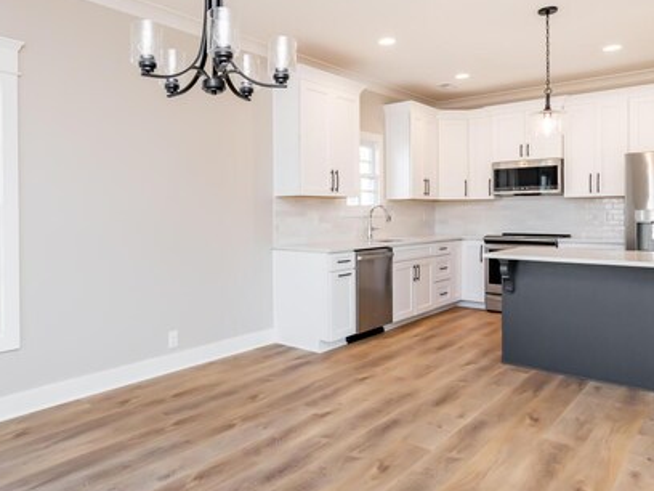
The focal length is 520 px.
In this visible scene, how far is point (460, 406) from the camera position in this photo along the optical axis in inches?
137

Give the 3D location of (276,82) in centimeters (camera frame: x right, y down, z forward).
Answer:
(-24, -76, 237)

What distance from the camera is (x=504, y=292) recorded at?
14.7ft

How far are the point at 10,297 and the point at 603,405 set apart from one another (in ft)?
12.5

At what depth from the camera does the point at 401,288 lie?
570 centimetres

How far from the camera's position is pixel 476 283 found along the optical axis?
269 inches

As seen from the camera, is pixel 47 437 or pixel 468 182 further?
pixel 468 182

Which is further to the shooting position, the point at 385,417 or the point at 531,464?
the point at 385,417

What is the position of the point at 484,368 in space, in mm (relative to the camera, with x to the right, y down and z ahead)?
(1250, 978, 4321)

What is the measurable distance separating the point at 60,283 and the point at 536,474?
2961 mm

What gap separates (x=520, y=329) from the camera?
14.3 feet

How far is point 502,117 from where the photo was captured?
21.7 ft

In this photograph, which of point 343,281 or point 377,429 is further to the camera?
point 343,281

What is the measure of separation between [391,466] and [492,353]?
2379 mm

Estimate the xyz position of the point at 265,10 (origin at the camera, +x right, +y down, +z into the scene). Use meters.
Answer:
(-0.49, -1.83, 3.94)

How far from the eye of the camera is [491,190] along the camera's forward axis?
22.1ft

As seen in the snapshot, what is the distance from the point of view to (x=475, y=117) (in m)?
6.86

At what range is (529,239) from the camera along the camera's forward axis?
633 cm

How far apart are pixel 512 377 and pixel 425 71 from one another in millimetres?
3448

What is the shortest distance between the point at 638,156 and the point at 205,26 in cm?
491

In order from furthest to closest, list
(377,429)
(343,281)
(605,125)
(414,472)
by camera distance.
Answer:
(605,125) → (343,281) → (377,429) → (414,472)

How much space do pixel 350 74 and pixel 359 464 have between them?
4403 millimetres

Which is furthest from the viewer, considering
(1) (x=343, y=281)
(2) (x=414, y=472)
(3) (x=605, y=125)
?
(3) (x=605, y=125)
